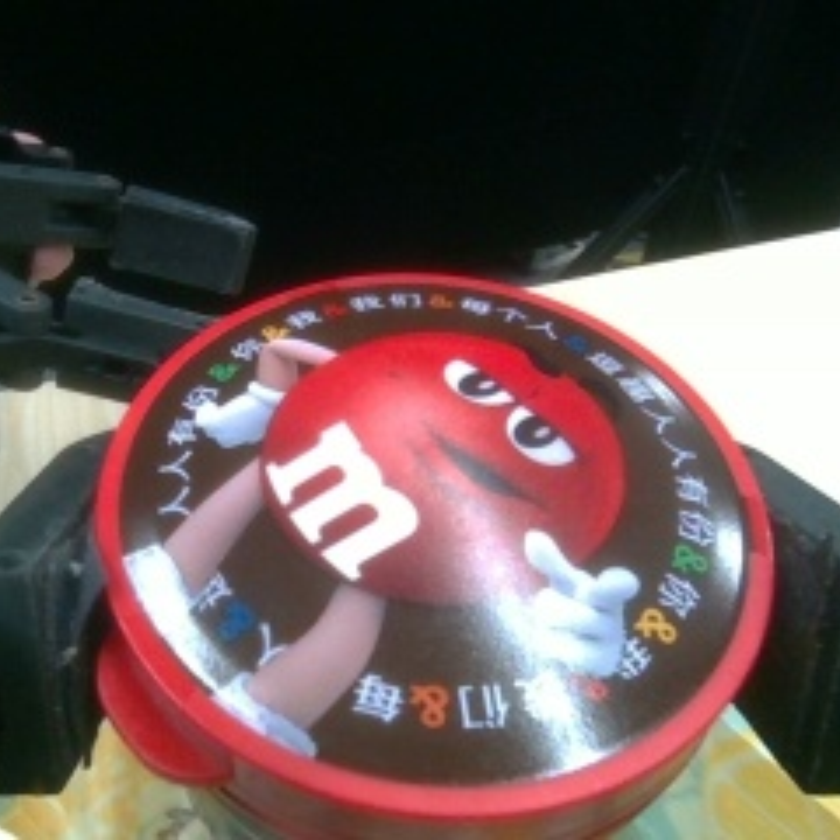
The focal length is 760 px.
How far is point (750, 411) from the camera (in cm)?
32.5
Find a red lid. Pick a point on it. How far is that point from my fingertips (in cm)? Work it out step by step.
Where the fingertips would meet: pixel (391, 464), depth ≈ 11.2 cm
Red lid: pixel (428, 537), depth ≈ 7.4 cm
Ahead = object depth - fingertip depth = 7.4 - 11.2 = -3.8 cm
Right of the fingertips ≈ 0.1 cm
Down from the fingertips ≈ 0.5 cm
Straight-line distance = √(ahead² + right² + down²) = √((-3.8)² + 0.1² + 0.5²) = 3.8 cm
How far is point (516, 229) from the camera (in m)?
1.299
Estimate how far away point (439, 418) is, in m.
0.084
